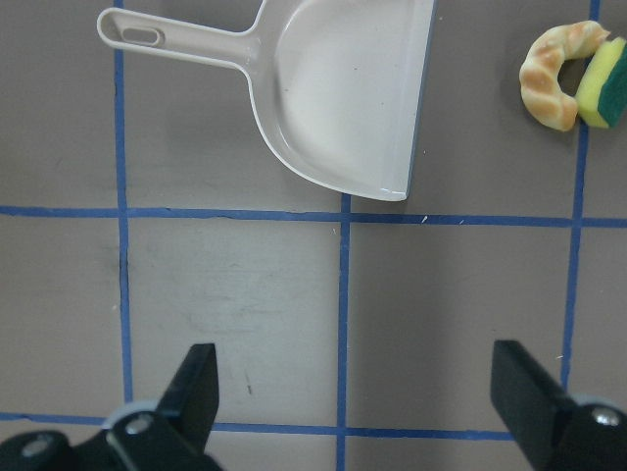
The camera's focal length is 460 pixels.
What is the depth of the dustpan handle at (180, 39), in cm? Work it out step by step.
Physical size ≈ 13.0 cm
Endpoints: (97, 25), (255, 52)
Size in the image = √((255 − 97)² + (52 − 25)²) = 160 px
Distance = focal length × physical size / size in the image = 460 × 13.0 / 160 = 37.4 cm
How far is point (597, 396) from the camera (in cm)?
48.9
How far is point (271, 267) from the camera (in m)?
0.486
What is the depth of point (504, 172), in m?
0.469
